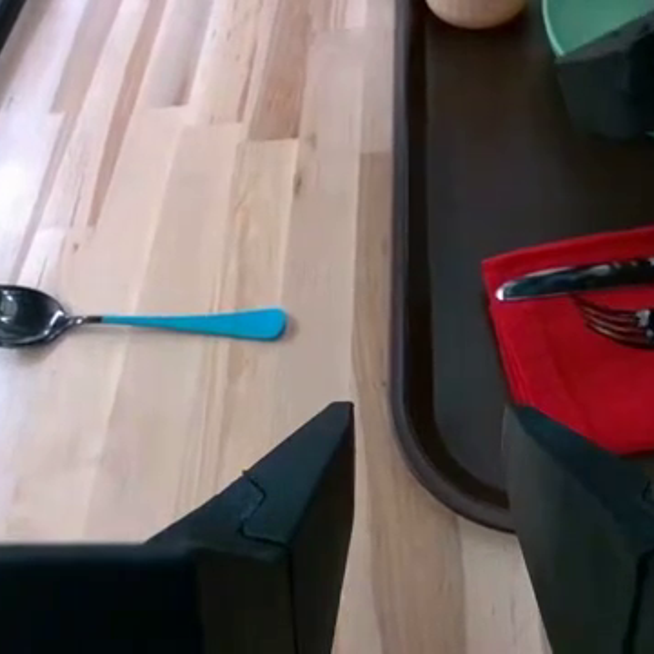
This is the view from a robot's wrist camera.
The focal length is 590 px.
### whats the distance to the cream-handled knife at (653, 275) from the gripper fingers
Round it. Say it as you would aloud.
twenty-five centimetres

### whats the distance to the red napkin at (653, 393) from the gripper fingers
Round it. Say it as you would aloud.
twenty-one centimetres

